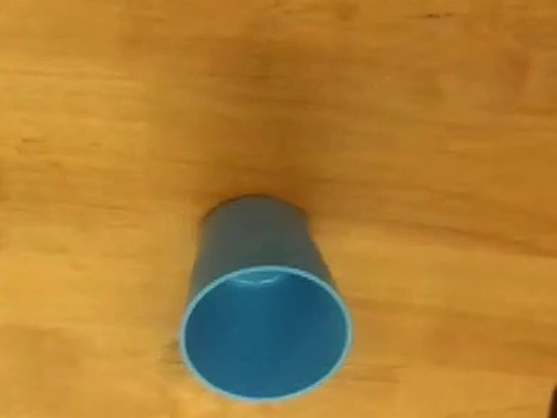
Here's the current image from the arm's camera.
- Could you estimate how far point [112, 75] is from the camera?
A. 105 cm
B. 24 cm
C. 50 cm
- C
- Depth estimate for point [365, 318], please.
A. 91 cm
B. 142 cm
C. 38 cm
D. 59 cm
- D
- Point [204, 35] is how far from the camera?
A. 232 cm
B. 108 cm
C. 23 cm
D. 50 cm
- D
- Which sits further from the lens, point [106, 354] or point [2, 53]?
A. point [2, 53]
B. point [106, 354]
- B
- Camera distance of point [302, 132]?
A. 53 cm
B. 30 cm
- A
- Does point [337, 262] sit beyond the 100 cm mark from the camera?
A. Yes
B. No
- B
